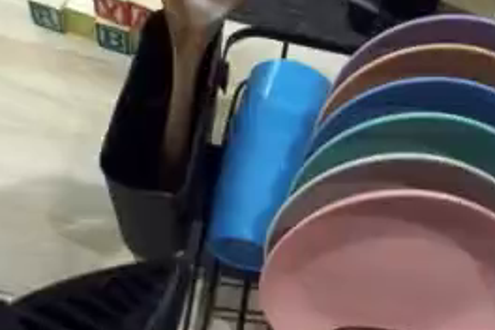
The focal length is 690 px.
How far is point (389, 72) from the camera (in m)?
0.45
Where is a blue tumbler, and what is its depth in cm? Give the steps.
Pixel: (261, 156)
Endpoints: (220, 261), (295, 61)
Span in pixels = √((295 − 220)² + (261 − 61)²) = 214 px
Real span ≈ 16.2 cm
Distance from the camera = focal length × real span ÷ span in pixels = 690 × 16.2 ÷ 214 = 52.2 cm
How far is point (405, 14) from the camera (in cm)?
185.1
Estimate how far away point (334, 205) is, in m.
0.40
